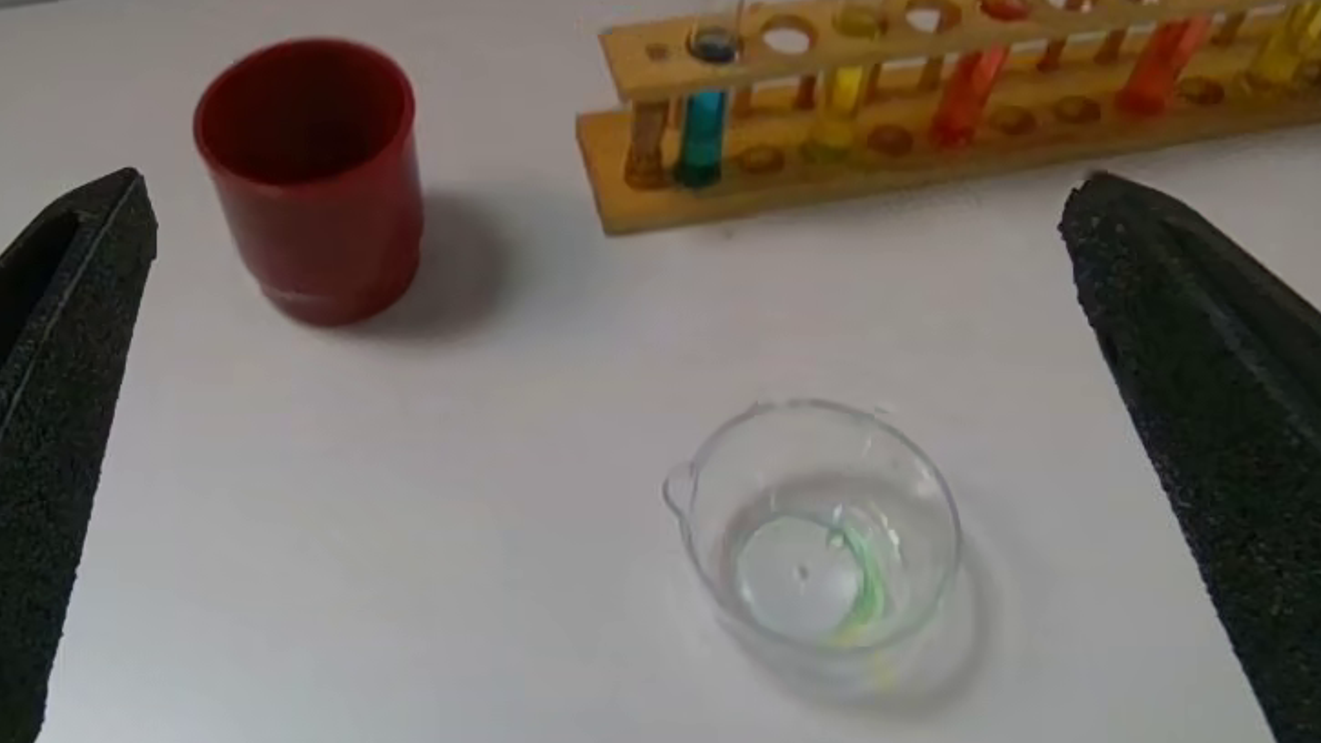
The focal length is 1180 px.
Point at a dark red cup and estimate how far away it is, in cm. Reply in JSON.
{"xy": [301, 119], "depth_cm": 47.9}
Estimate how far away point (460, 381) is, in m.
0.451
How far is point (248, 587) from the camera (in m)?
0.403
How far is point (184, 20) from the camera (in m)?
0.581
